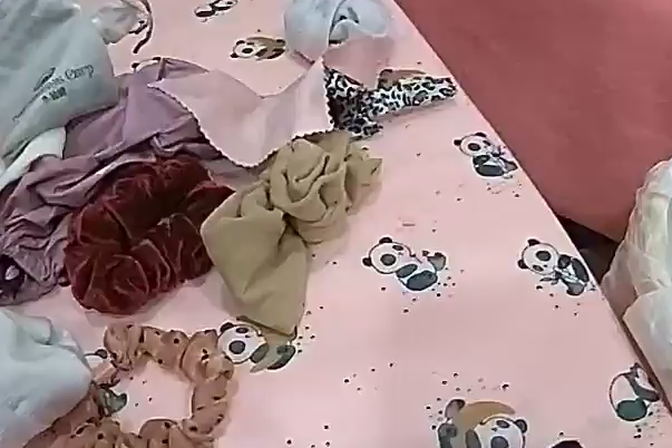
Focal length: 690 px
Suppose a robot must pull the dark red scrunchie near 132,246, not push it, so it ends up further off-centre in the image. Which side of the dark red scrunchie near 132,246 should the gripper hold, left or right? left
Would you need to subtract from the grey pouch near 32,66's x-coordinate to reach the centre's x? no
